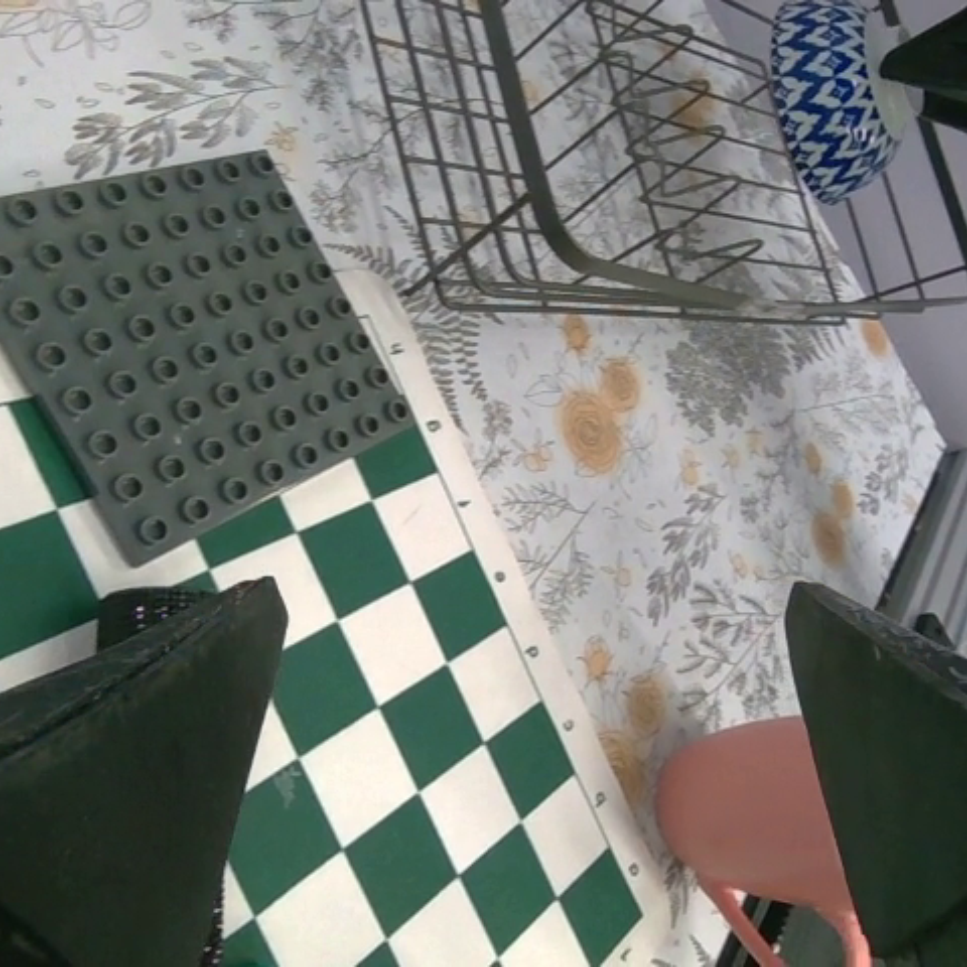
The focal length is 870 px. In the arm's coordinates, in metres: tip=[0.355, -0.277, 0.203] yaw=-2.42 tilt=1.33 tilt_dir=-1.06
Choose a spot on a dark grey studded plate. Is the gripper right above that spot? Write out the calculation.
Dark grey studded plate: pixel (154, 287)
Spot straight below the gripper: (166, 712)
Error right in the picture ≈ -0.033 m
Error up in the picture ≈ 0.143 m
Picture right, in the arm's axes = (cos(yaw), sin(yaw)) = (cos(-2.42), sin(-2.42)) = (-0.751, -0.661)
Picture up, in the arm's axes = (-sin(yaw), cos(yaw)) = (0.661, -0.751)
Move = error right × picture right + error up × picture up = -0.033 × (-0.751, -0.661) + 0.143 × (0.661, -0.751) = (0.119, -0.086) m
New position = tip + move = (0.355, -0.277) + (0.119, -0.086) = (0.474, -0.363) m
Length of the move = √(0.119² + (-0.086)²) = 0.147 m
Lined up (within 0.02 m)? 0.147 ≥ 0.02, so no
